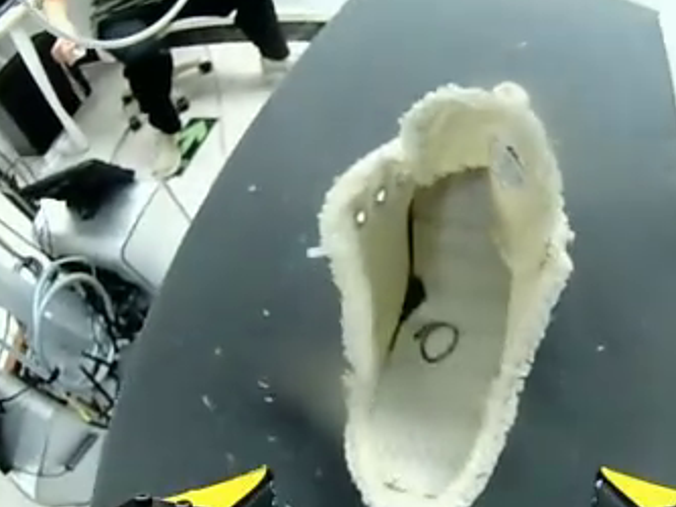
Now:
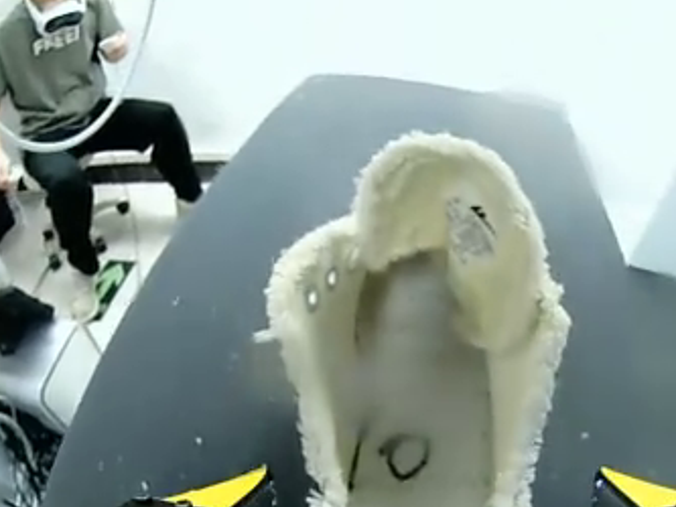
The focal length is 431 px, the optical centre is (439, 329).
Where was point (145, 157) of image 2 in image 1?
[227, 20]
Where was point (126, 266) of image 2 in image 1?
[209, 122]
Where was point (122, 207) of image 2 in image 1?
[204, 67]
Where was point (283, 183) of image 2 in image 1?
[359, 71]
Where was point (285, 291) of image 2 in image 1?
[335, 215]
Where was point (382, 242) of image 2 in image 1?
[429, 165]
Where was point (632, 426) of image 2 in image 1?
[647, 351]
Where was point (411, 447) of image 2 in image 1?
[441, 335]
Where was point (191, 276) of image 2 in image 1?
[268, 163]
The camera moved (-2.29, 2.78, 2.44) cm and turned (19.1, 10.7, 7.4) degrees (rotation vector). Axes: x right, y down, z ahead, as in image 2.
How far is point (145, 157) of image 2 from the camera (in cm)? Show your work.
In image 1: (227, 20)
Lens distortion: too large to triangulate
Depth ≈ 142.1 cm
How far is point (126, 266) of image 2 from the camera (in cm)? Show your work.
In image 1: (209, 122)
Lens distortion: too large to triangulate
Depth ≈ 119.6 cm
